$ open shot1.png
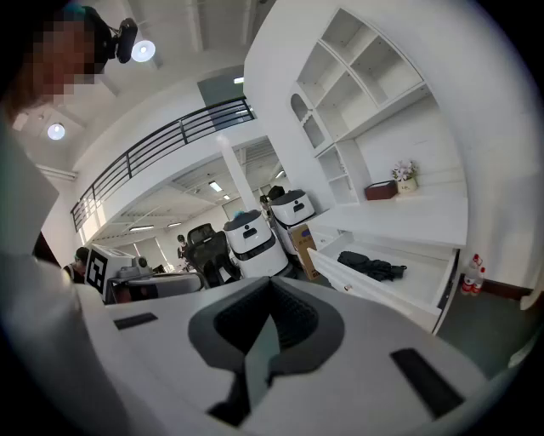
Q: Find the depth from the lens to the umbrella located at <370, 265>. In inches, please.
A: I'd estimate 15.7 inches.
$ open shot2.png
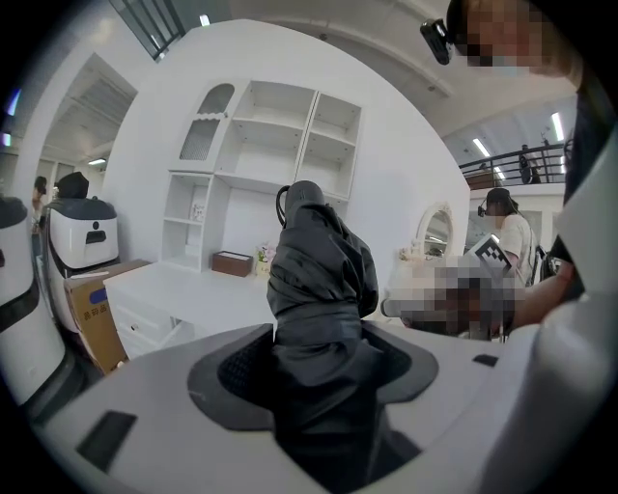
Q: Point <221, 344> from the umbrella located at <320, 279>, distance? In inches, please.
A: Around 2.8 inches, point to point.
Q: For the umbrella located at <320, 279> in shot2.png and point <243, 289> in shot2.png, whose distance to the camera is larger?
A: Point <243, 289> in shot2.png, I'd say.
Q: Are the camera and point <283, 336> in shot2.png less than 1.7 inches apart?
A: No.
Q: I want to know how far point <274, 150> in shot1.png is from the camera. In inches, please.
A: Approximately 140.2 inches.
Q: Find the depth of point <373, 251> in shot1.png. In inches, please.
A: That's 20.6 inches.
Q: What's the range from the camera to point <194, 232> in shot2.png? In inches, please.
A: It's roughly 32.3 inches from the lens.
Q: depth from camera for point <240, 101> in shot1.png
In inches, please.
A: It's about 95.5 inches away.
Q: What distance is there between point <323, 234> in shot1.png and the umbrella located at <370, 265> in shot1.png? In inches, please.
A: Looks like 19.7 inches.
